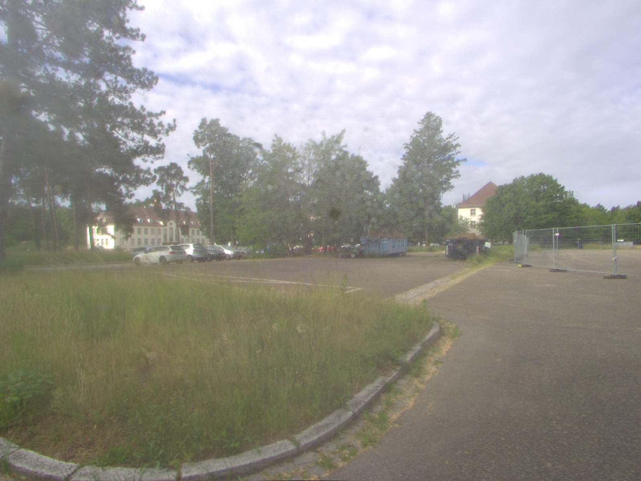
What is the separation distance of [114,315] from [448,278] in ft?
47.0

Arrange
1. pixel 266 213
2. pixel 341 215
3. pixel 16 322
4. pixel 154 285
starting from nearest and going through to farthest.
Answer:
pixel 16 322 < pixel 154 285 < pixel 266 213 < pixel 341 215

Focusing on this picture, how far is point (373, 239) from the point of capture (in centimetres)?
3344

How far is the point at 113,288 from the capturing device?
6586 mm

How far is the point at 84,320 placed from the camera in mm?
5709

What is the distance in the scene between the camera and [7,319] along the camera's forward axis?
4.70m

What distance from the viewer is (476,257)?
2708 centimetres

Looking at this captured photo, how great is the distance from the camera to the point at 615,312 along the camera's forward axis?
8543 mm

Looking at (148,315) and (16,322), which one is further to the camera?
(148,315)

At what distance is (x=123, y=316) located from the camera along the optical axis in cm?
618

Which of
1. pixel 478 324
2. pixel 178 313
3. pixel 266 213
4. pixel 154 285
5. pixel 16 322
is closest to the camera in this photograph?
pixel 16 322

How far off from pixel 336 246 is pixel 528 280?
19596 millimetres

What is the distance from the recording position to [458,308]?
9.11m

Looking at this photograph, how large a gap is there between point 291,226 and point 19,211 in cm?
7041

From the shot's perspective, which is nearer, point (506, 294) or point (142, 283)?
point (142, 283)

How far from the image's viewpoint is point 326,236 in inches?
1318

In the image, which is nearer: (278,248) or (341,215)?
(278,248)

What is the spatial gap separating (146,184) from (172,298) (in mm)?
17002

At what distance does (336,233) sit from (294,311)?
85.0 ft

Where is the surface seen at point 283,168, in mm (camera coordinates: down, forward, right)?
(-6025, 34410, -3293)

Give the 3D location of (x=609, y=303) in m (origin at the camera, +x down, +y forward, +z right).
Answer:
(1.46, 9.75, 6.93)

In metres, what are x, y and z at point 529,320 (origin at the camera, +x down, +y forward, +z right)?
(1.49, 7.82, 4.06)

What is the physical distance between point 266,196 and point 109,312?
27.1 meters
